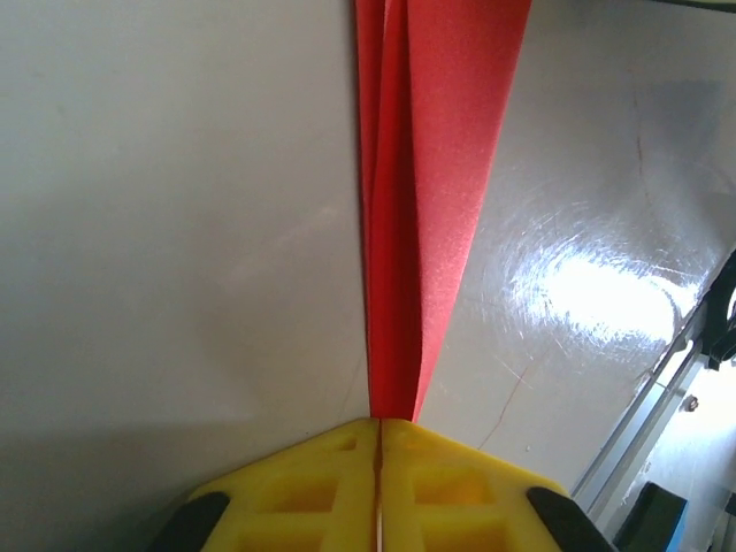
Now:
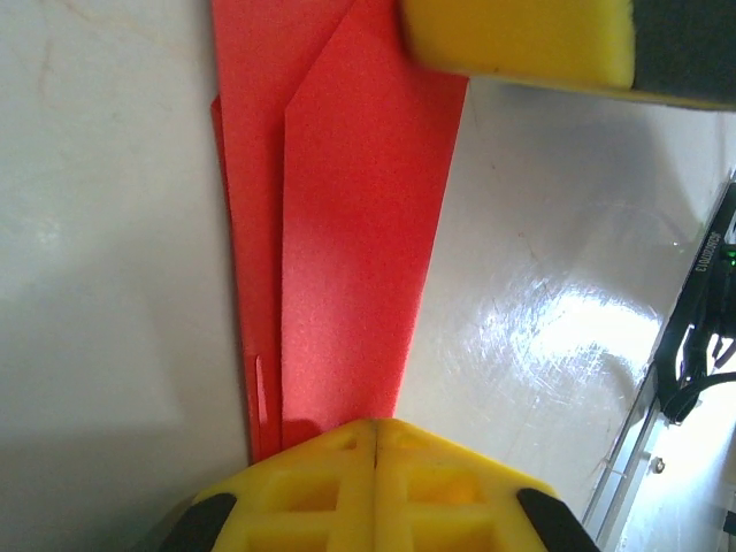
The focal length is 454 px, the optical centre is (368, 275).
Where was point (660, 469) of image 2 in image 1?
[693, 408]
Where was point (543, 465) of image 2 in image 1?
[600, 343]
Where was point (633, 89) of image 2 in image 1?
moved
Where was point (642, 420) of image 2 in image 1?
[685, 351]
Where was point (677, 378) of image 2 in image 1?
[728, 318]
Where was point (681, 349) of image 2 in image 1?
out of view
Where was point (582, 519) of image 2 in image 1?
[618, 423]
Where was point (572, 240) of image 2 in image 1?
[670, 110]
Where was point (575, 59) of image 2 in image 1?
out of view
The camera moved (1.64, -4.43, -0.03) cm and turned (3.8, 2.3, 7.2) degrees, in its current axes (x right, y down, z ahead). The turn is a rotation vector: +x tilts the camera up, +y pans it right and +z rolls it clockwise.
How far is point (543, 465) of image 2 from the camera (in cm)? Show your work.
In image 1: (600, 343)
Lens distortion: small
Corrected for the turn = (600, 343) rotated by (-3.8, -2.3, -7.2) degrees = (588, 344)
Parallax in y = 344 − 465 = -121 px
Pixels from centre = 344 − 275 = 69 px
Depth = (focal length × move down − pixels from centre × move ahead) ÷ parallax = (454 × (-4.43) − 69 × (-0.03)) ÷ (-121) = (-2011.22 − (-2.07)) ÷ (-121) = -2009.15 ÷ (-121) = 16.6 cm
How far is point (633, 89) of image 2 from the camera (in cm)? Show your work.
In image 1: it moved, so can't triangulate
Depth ≈ 6.7 cm
